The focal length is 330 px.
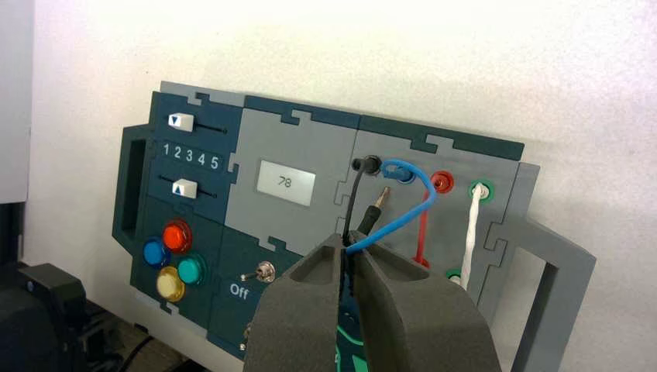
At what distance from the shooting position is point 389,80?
298mm

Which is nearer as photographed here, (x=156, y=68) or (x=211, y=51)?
(x=211, y=51)

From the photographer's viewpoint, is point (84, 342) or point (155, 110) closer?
point (155, 110)

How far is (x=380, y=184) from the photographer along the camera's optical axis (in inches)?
8.61

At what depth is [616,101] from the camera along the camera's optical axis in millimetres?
231

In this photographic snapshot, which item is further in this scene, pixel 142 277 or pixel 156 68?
pixel 156 68

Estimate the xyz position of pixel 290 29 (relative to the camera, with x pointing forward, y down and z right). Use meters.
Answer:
(0.338, -0.160, -0.037)

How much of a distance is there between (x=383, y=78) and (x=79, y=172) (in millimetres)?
487

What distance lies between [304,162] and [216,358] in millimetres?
307

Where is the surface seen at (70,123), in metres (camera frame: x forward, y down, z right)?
(0.510, -0.095, -0.401)

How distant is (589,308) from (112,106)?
1.916ft

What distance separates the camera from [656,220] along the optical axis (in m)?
0.23

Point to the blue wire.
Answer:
[405,219]

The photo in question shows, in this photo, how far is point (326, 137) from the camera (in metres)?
0.23

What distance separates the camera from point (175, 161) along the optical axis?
295mm

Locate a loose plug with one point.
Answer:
(378, 203)

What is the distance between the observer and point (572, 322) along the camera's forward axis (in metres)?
0.18

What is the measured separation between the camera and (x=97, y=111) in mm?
481

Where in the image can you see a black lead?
[350, 197]

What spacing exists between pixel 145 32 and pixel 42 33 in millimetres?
247
